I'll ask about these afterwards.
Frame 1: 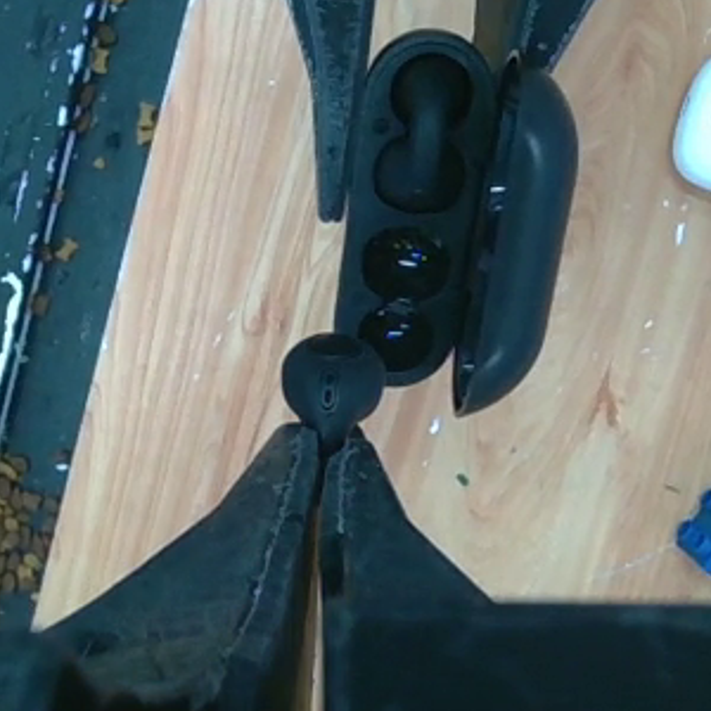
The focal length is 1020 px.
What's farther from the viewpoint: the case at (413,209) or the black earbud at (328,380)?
the case
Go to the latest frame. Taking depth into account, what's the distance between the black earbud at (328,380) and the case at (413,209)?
1.9 inches
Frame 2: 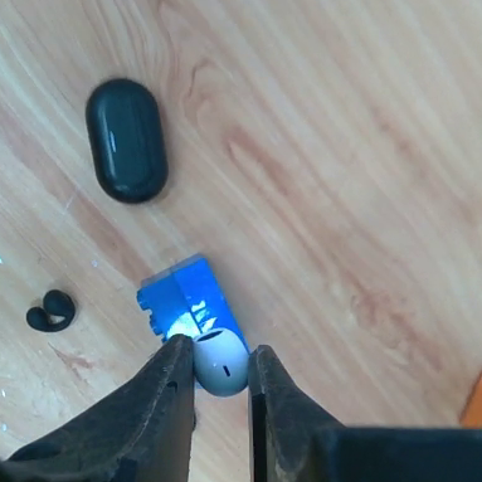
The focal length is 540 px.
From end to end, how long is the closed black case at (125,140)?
2.6 inches
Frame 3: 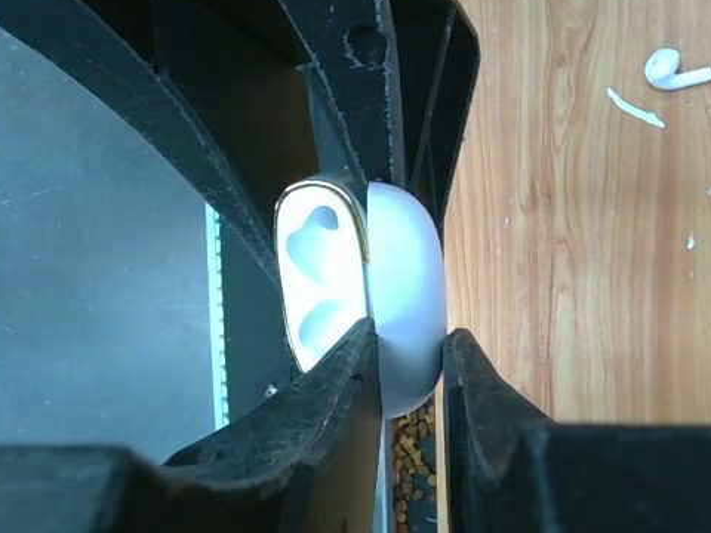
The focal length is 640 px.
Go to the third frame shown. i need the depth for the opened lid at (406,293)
5.7 inches
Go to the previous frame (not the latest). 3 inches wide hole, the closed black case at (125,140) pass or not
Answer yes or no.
yes
